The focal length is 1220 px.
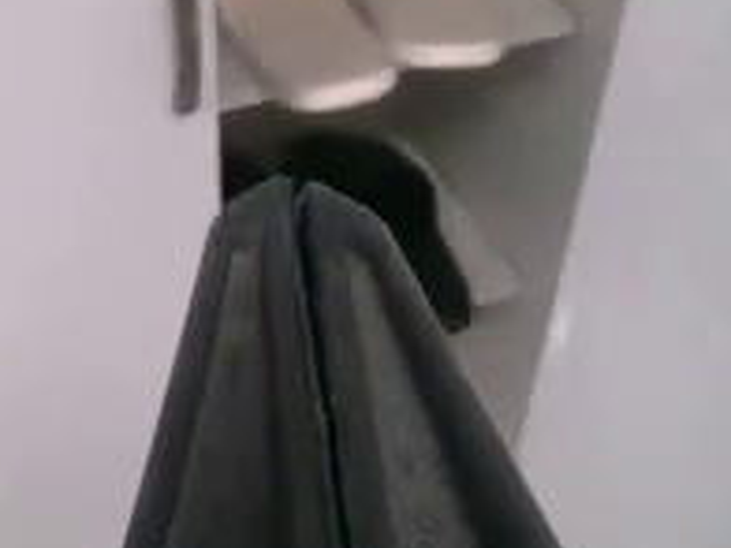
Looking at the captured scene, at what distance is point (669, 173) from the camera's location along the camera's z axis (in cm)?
70.5

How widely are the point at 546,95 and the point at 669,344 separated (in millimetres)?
171

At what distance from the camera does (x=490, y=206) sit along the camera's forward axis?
0.85 m

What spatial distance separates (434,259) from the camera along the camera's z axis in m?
0.83

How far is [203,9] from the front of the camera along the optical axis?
518 millimetres

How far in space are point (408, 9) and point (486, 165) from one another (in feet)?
0.60

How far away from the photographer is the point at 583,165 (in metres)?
0.73

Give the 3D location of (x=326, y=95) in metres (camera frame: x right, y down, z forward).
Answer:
(-0.022, -0.093, 0.636)

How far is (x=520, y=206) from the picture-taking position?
0.81 metres

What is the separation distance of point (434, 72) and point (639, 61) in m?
0.25

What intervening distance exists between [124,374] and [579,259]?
0.29 m

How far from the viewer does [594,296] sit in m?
0.78

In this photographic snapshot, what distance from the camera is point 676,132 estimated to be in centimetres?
68.8

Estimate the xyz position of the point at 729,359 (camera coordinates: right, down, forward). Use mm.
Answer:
(215, 52, 765)

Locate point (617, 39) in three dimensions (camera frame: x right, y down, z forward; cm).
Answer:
(13.1, -12.5, 67.1)

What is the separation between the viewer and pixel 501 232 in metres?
0.85
